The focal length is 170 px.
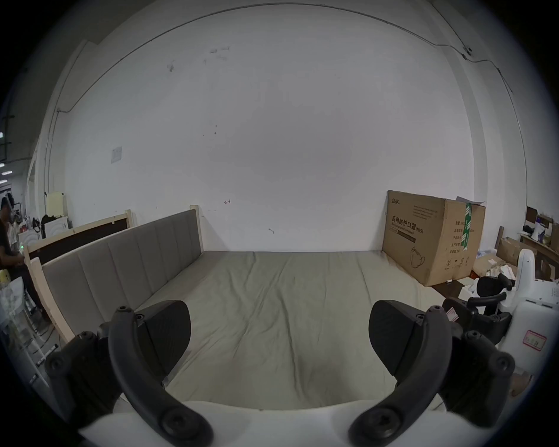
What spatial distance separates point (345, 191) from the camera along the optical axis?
1.179 meters

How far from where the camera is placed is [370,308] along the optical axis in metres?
0.599

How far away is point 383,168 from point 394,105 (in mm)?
614

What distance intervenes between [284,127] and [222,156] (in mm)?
507

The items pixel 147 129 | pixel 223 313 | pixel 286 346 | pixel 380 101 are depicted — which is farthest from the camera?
pixel 147 129

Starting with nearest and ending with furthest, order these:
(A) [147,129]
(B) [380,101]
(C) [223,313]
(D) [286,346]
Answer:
(D) [286,346], (C) [223,313], (B) [380,101], (A) [147,129]

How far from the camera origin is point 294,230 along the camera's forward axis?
125.9cm

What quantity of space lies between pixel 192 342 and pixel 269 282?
1.649ft

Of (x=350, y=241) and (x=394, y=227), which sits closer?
(x=394, y=227)

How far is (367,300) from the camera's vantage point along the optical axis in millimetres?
657

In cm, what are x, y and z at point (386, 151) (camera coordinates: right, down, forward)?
(84.5, -57.1, 108.2)

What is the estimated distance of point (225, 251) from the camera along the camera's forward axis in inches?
50.33

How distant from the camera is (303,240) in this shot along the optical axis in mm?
1271

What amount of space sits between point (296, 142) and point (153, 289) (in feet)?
4.254

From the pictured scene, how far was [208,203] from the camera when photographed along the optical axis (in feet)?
4.086

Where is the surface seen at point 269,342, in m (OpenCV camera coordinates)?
(-0.032, 0.399, 0.472)

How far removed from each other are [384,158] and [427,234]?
0.691 meters

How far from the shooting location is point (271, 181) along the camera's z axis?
1190mm

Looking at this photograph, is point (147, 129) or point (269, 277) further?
point (147, 129)

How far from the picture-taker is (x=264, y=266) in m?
1.045

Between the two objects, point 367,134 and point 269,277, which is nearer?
point 269,277

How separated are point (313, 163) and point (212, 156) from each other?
2.498 feet

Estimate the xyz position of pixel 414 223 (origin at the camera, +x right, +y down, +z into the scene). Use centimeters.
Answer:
(84.4, -0.2, 83.9)
